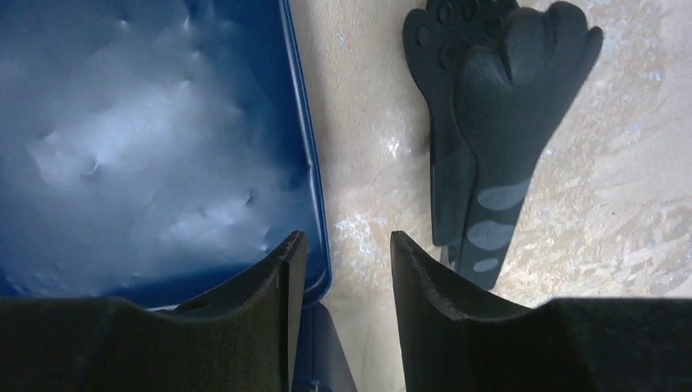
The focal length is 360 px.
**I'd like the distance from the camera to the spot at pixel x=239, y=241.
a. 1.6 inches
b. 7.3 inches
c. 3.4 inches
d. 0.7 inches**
b

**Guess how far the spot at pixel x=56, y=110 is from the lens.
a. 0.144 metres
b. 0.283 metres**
a

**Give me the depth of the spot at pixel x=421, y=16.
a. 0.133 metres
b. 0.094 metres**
a

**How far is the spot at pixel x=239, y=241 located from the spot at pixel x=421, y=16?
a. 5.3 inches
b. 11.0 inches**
a

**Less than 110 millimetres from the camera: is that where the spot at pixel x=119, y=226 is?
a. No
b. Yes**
a

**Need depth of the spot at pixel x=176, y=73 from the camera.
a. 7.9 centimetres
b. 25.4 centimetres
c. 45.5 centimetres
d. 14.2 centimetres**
d

